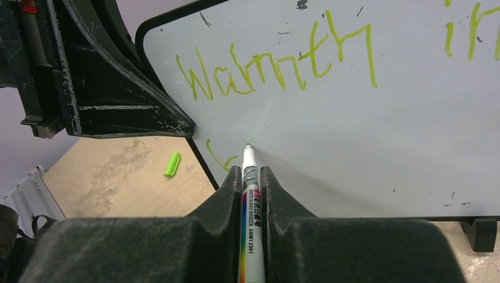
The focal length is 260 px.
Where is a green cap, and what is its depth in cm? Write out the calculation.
Location: (172, 166)
Opposite edges: (168, 177), (178, 152)
Span in the image = √((178 - 168)² + (177 - 152)²) = 27 px
Real span ≈ 4.1 cm
Depth = focal length × real span / span in the image = 260 × 4.1 / 27 = 39.5 cm
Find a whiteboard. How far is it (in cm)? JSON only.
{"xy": [368, 122], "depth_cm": 17.0}
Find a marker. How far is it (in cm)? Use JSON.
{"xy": [250, 259], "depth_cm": 8.6}
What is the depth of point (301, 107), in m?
0.17
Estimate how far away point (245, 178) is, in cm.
13.6
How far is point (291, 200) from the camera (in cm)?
10.0
